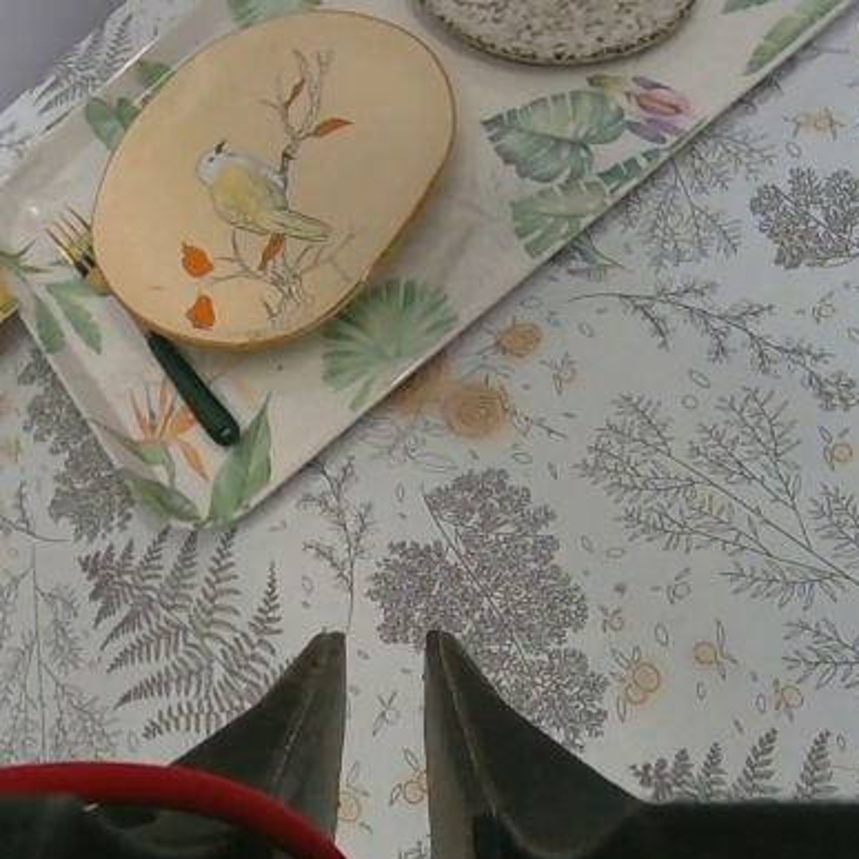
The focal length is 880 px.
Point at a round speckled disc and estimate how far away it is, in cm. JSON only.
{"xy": [531, 32], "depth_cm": 44.0}
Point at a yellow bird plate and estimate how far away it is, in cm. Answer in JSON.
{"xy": [280, 165], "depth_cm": 46.2}
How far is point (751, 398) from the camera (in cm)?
36.1
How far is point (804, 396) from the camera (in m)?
0.354
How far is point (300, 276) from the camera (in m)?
0.434
